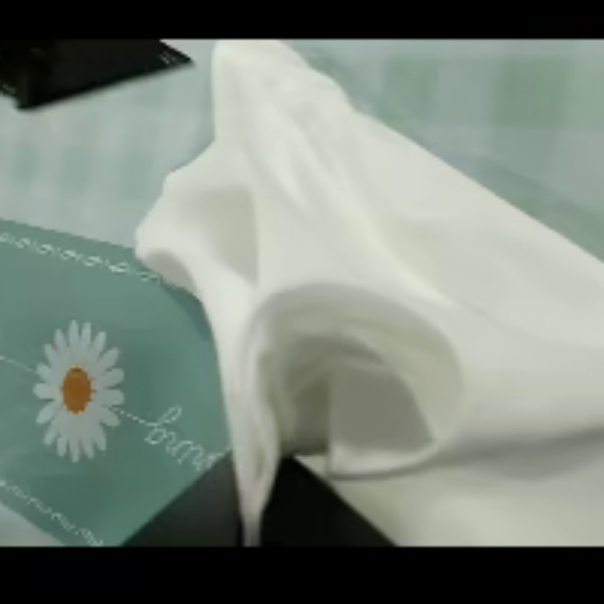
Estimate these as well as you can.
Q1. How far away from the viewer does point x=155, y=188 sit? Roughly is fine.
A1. About 0.57 m.

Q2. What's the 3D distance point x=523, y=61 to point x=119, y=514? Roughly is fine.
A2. About 0.44 m.

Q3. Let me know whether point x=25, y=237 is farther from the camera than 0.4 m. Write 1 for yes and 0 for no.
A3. 1

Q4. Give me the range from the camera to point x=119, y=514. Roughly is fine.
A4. About 0.56 m.

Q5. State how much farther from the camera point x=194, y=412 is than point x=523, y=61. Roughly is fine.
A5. About 0.11 m.

